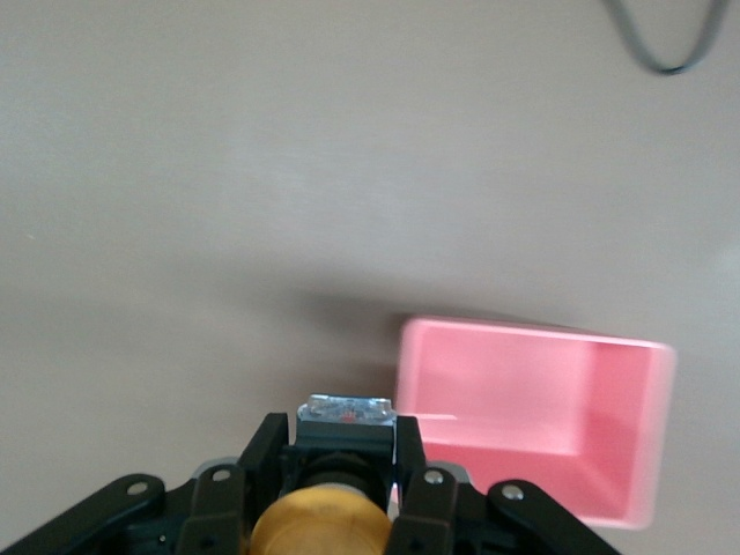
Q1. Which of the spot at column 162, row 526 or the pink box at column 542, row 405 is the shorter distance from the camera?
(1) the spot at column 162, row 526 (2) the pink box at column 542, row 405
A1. 1

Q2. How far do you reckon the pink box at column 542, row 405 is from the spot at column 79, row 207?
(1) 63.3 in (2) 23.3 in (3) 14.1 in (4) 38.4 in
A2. 3

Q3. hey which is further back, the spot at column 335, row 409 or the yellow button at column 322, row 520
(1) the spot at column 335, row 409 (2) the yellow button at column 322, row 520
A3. 1

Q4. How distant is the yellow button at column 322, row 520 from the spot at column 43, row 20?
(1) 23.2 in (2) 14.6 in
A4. 2

